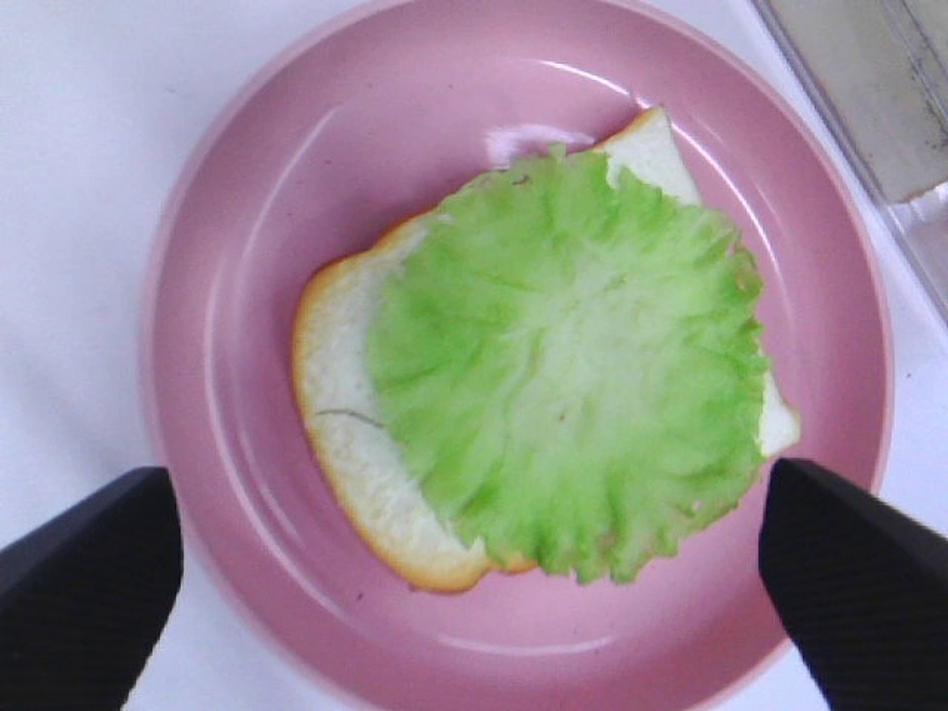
TCP to the plate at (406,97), side/vertical/depth components? Answer in a sentence. Answer: Seen from the gripper's frame, the fingertips reach the plate by moving 0.017m left, 0.059m up and 0.119m forward.
distance from fingertips to the bread? Answer in a sentence. Answer: The Euclidean distance from the gripper fingertips to the bread is 0.075m.
